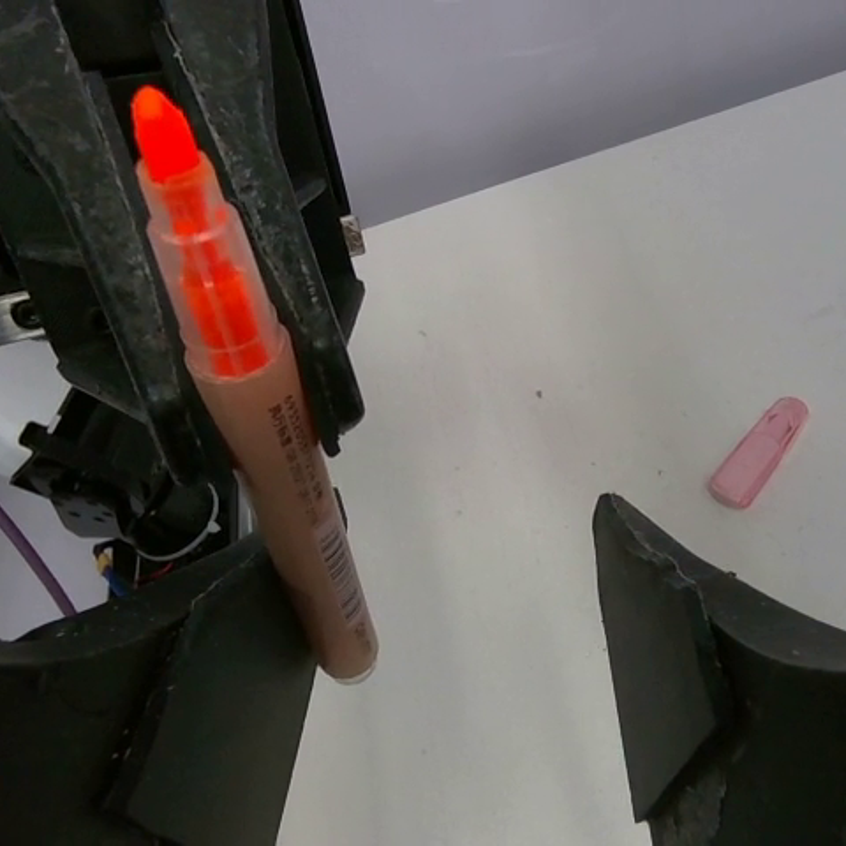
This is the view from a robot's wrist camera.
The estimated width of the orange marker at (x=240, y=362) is 10 mm.
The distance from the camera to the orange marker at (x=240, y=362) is 68 mm.
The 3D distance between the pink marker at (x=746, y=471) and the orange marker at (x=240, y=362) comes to 387 mm.
